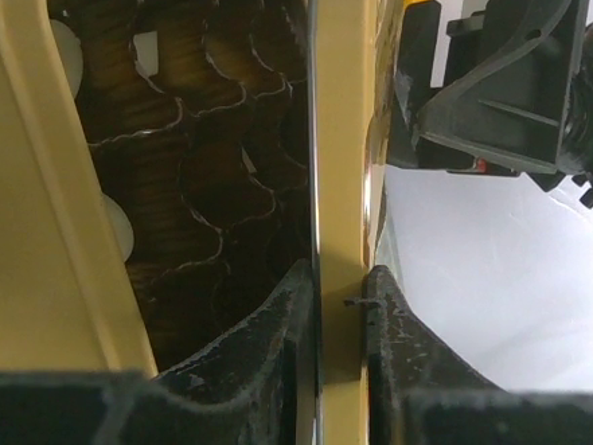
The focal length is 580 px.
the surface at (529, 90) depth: 269 millimeters
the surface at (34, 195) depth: 139 millimeters
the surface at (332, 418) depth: 126 millimeters
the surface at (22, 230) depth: 143 millimeters
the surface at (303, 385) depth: 98 millimeters
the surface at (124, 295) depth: 142 millimeters
